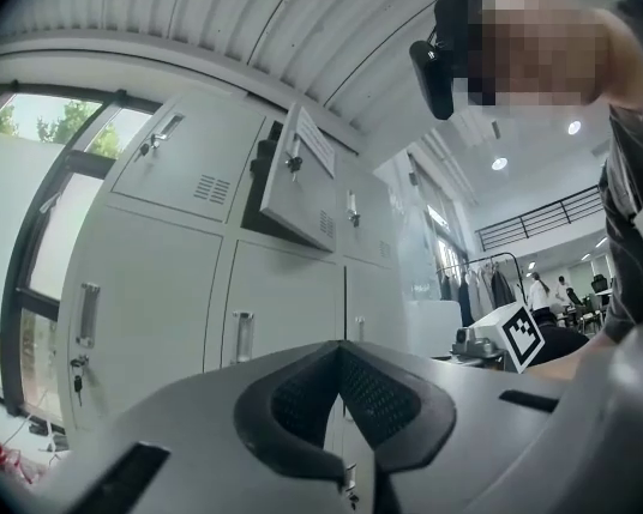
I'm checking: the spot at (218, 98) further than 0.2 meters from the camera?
yes
